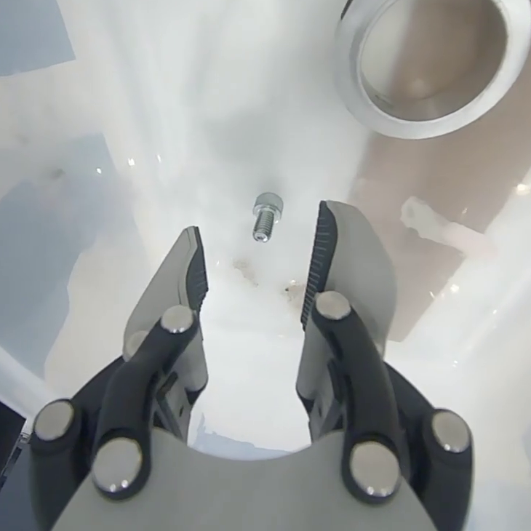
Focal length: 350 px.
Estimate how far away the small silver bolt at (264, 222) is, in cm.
15.7
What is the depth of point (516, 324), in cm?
19.1
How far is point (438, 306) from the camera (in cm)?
19.0
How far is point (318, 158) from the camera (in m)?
0.138
